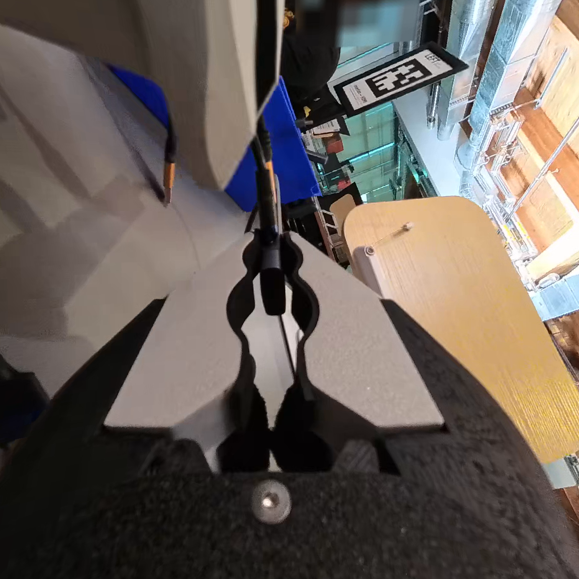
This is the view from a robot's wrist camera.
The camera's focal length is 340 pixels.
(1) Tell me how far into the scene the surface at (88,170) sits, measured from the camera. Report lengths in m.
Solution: 0.165
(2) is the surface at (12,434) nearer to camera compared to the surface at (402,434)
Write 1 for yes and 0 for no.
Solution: 0
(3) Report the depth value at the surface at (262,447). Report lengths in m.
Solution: 0.262
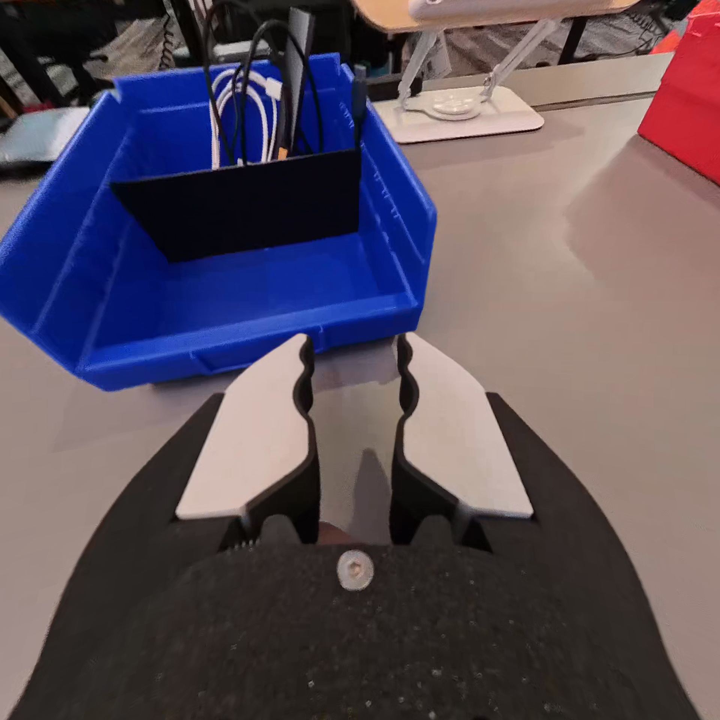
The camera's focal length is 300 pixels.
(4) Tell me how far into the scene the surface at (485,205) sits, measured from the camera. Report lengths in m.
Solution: 0.326
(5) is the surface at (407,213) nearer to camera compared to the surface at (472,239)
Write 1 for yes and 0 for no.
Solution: 1
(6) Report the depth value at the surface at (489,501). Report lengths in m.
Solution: 0.063
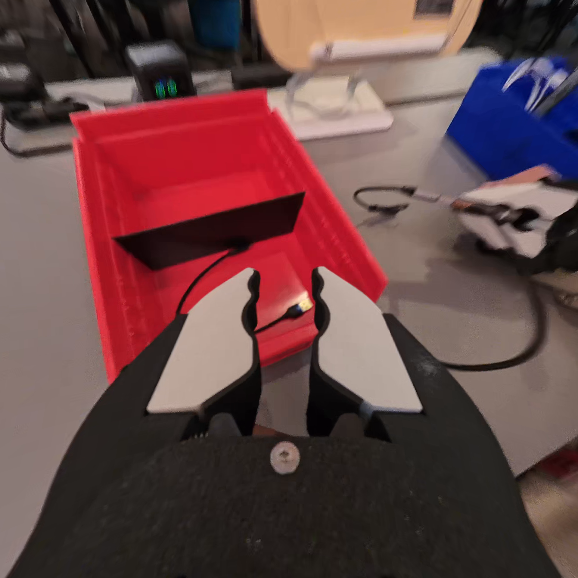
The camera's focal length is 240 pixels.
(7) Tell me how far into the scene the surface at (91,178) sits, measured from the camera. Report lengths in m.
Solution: 0.234
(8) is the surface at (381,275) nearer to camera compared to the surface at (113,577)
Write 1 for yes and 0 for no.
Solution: 0
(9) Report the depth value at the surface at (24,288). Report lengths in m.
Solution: 0.269
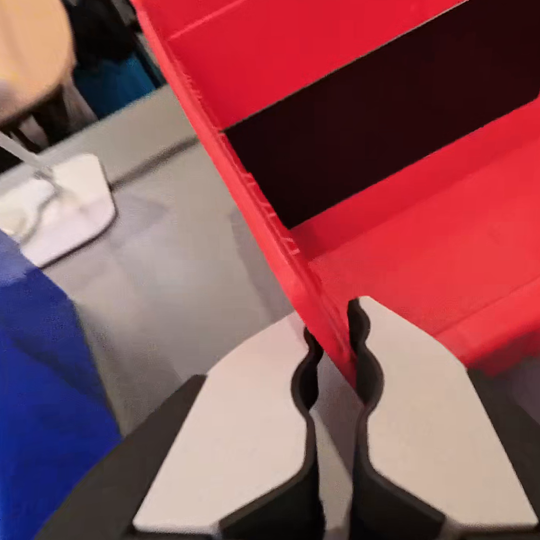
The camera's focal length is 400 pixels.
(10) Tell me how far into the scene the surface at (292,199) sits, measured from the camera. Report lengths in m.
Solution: 0.245
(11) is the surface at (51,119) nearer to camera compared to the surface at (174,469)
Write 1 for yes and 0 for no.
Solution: 0
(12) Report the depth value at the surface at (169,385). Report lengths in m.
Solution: 0.259
